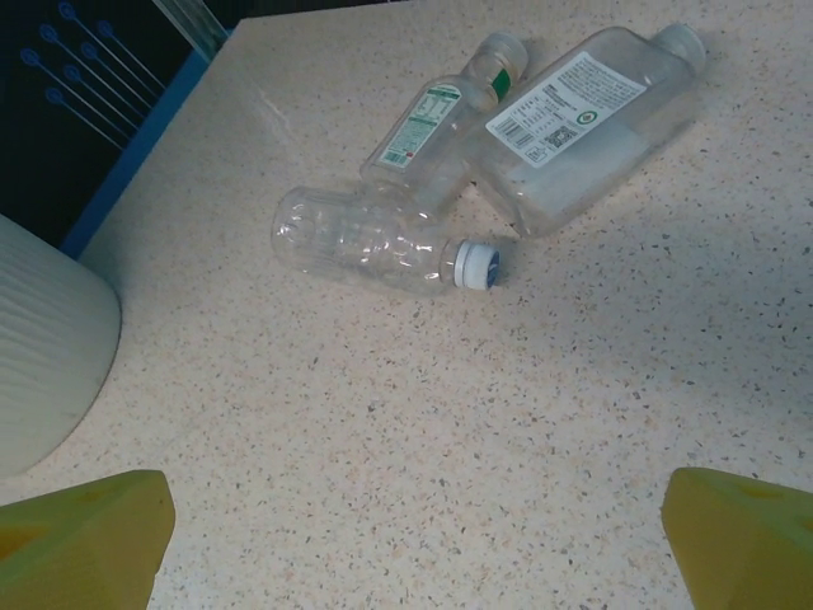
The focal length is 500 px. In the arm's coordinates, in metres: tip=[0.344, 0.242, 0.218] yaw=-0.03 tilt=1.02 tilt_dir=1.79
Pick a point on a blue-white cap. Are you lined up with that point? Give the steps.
Blue-white cap: pixel (478, 259)
Going straight down, the gripper lands at: (562, 555)
Offset right in the picture ≈ -0.021 m
Offset up in the picture ≈ 0.167 m
Picture right, in the arm's axes = (cos(yaw), sin(yaw)) = (cos(-0.03), sin(-0.03)) = (1.000, -0.030)
Picture up, in the arm's axes = (-sin(yaw), cos(yaw)) = (0.030, 1.000)
Move = offset right * picture right + offset up * picture up = -0.021 * (1.000, -0.030) + 0.167 * (0.030, 1.000) = (-0.016, 0.168) m
Goal = tip + move = (0.344, 0.242) + (-0.016, 0.168) = (0.328, 0.410) m
Length of the move = sqrt((-0.016)^2 + 0.168^2) = 0.169 m
Lined up (within 0.02 m)? 0.169 >= 0.02, so no
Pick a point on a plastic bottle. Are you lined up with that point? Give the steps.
Plastic bottle: pixel (408, 170)
Going straight down, the gripper lands at: (562, 555)
Offset right in the picture ≈ -0.059 m
Offset up in the picture ≈ 0.239 m
Picture right, in the arm's axes = (cos(yaw), sin(yaw)) = (cos(-0.03), sin(-0.03)) = (1.000, -0.030)
Picture up, in the arm's axes = (-sin(yaw), cos(yaw)) = (0.030, 1.000)
Move = offset right * picture right + offset up * picture up = -0.059 * (1.000, -0.030) + 0.239 * (0.030, 1.000) = (-0.052, 0.241) m
Goal = tip + move = (0.344, 0.242) + (-0.052, 0.241) = (0.292, 0.483) m
Length of the move = sqrt((-0.052)^2 + 0.241^2) = 0.247 m
Lined up (within 0.02 m)? 0.247 >= 0.02, so no
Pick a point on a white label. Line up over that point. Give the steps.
White label: pixel (582, 94)
Going straight down, the gripper lands at: (562, 555)
Offset right in the picture ≈ 0.061 m
Offset up in the picture ≈ 0.265 m
Picture right, in the arm's axes = (cos(yaw), sin(yaw)) = (cos(-0.03), sin(-0.03)) = (1.000, -0.030)
Picture up, in the arm's axes = (-sin(yaw), cos(yaw)) = (0.030, 1.000)
Move = offset right * picture right + offset up * picture up = 0.061 * (1.000, -0.030) + 0.265 * (0.030, 1.000) = (0.069, 0.263) m
Goal = tip + move = (0.344, 0.242) + (0.069, 0.263) = (0.413, 0.505) m
Length of the move = sqrt(0.069^2 + 0.263^2) = 0.272 m
Lined up already (within 0.02 m)? 0.272 >= 0.02, so no
